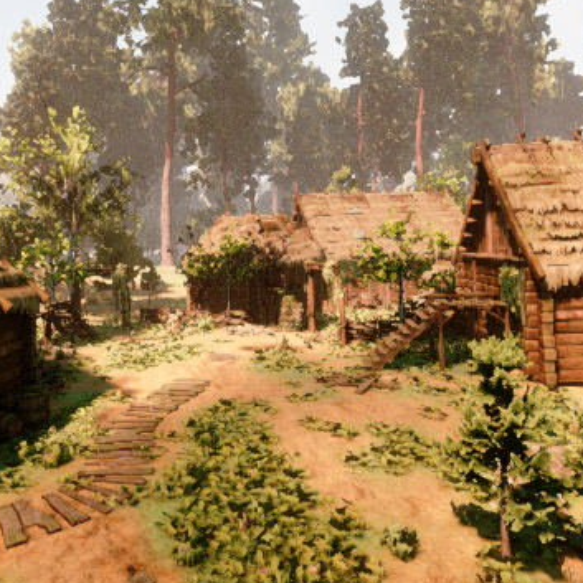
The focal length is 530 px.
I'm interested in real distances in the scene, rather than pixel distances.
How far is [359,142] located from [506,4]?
2879 centimetres

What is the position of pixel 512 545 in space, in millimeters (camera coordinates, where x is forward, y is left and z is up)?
(9990, -3668, -4277)

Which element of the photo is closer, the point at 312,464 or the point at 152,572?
the point at 152,572

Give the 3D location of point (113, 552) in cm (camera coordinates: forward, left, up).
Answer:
(865, 294, -421)

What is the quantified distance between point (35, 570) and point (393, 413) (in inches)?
400

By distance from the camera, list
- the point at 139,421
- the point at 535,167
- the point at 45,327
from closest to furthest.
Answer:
the point at 139,421 < the point at 535,167 < the point at 45,327

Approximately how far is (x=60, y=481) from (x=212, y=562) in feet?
12.9

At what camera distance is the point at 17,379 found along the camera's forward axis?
14.9 m

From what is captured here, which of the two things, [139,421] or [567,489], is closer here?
[567,489]

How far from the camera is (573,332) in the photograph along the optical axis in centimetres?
1751

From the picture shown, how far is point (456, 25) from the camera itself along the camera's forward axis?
250ft

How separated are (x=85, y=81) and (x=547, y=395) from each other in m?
70.0

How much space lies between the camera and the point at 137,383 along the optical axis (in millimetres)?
18127

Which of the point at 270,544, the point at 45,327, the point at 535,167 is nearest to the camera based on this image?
the point at 270,544

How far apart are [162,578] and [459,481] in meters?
6.71

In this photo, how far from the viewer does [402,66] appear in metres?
76.0

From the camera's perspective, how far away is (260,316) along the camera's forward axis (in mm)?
30526

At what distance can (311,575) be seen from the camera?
8794mm

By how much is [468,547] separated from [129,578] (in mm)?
5744

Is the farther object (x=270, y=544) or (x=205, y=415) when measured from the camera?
(x=205, y=415)

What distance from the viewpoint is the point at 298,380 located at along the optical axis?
18.5 metres

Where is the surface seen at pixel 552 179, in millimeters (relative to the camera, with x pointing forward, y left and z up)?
(19539, -8953, 4020)

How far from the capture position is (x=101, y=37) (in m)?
66.7
